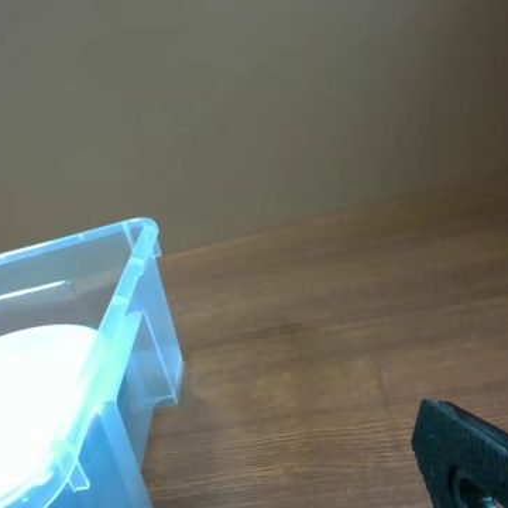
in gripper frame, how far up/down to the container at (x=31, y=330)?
Down: 0.160 m

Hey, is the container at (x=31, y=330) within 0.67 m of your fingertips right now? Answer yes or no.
Yes

